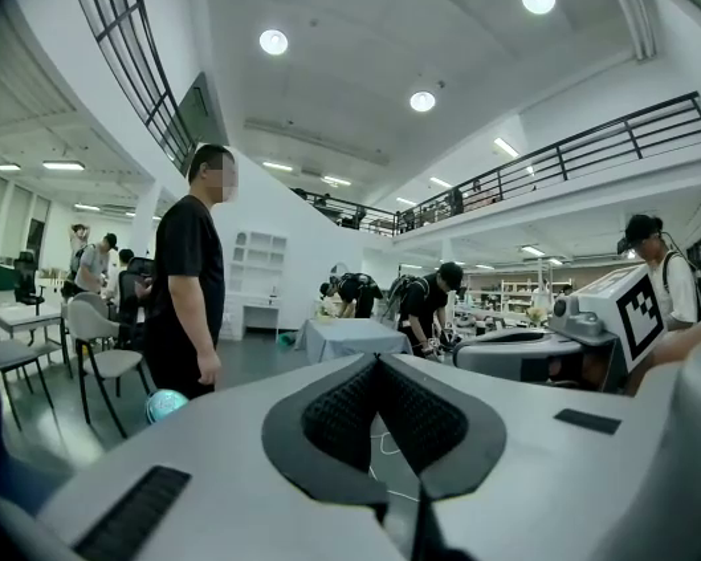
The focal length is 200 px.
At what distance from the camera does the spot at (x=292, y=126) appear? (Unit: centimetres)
611.8 cm

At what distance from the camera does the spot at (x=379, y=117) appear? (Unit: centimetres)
529.3 cm

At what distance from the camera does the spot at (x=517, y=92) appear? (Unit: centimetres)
265.3 cm

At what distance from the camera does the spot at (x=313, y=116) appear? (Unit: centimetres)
556.0 cm

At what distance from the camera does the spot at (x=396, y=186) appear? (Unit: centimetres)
859.9 cm

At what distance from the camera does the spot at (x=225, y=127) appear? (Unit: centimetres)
483.7 cm

